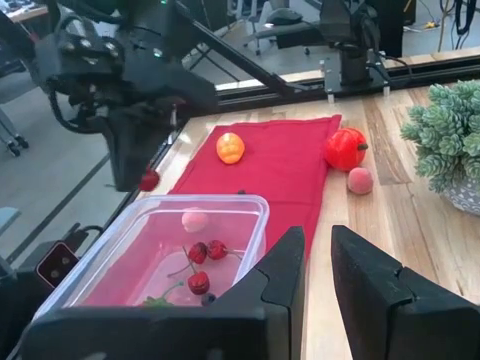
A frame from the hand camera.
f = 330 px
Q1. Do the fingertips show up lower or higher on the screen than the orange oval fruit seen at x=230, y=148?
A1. Lower.

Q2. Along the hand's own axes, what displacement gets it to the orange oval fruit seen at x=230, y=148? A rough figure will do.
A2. Left 4 in, down 3 in, forward 16 in.

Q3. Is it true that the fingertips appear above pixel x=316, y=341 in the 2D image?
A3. Yes.

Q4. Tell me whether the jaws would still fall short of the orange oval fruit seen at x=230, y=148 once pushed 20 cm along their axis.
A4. Yes.

